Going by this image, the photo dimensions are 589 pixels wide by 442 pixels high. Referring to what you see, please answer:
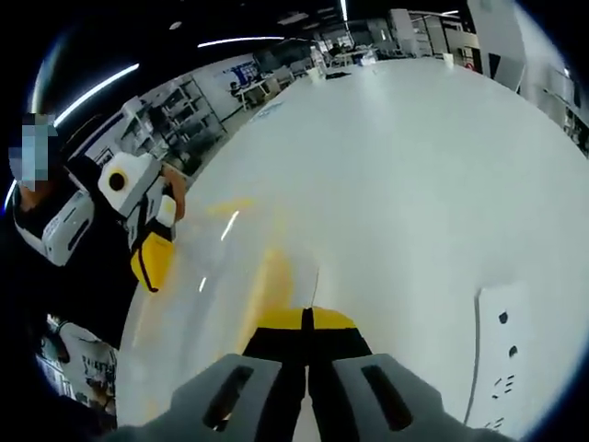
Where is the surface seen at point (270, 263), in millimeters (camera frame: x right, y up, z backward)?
(-39, -44, -213)

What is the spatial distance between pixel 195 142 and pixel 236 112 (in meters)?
1.729

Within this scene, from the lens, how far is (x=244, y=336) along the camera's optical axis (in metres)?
0.166

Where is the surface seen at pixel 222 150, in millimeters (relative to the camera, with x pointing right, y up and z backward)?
(-282, 255, -589)

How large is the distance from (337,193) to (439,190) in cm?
13.0

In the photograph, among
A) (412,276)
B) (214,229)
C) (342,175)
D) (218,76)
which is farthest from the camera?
(218,76)

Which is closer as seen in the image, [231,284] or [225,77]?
[231,284]

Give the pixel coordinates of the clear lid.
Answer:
[221, 276]

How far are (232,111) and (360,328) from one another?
5679 mm

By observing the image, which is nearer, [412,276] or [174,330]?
[412,276]

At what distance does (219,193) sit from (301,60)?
21.728 ft

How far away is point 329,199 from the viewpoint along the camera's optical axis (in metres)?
0.243

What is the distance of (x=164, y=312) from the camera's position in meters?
0.224

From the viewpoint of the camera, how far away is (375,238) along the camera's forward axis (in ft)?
0.601

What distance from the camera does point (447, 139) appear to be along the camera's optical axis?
23.0cm

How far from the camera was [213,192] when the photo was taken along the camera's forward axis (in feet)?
1.282

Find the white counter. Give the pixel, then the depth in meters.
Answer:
[405, 175], 0.219 meters

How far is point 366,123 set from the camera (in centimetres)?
34.2

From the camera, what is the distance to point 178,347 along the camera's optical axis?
0.178 meters
